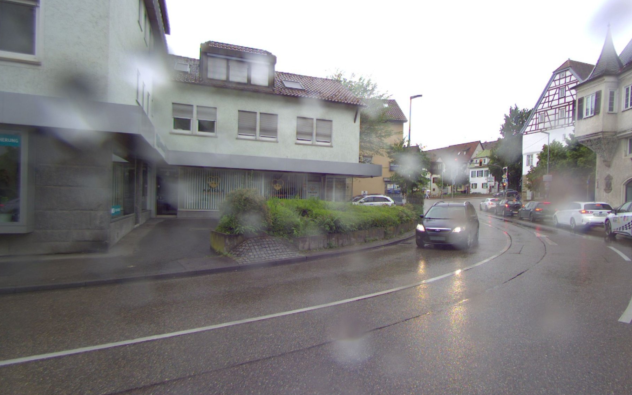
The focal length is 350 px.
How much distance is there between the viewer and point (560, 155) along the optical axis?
40.9m

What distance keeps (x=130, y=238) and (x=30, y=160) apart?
10.3ft

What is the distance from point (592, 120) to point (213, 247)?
25643 millimetres

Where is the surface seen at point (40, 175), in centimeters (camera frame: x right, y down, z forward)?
(-653, -50, 839)

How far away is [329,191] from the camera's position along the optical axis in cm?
2410

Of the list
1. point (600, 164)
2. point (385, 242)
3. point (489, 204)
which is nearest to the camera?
point (385, 242)

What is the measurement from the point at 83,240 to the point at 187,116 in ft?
34.8

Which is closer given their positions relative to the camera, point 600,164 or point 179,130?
point 179,130

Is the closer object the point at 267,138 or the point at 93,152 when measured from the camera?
the point at 93,152

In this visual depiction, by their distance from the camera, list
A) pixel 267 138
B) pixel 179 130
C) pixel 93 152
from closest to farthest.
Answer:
pixel 93 152 < pixel 179 130 < pixel 267 138

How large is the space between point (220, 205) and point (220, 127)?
379 inches

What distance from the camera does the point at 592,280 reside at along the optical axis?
635 cm

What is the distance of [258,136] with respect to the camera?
19.2 metres

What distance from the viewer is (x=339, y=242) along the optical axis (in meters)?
11.4

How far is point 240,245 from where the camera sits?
9.21 metres

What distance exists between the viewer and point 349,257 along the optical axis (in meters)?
11.8

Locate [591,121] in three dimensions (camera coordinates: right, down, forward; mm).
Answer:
(18403, -4911, 22590)

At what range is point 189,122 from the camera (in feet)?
59.1

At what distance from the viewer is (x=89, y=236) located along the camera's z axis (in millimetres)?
8755

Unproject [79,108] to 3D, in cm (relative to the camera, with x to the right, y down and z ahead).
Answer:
(-547, -199, 815)

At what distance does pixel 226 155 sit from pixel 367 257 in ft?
30.1

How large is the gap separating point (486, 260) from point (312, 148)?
1297cm
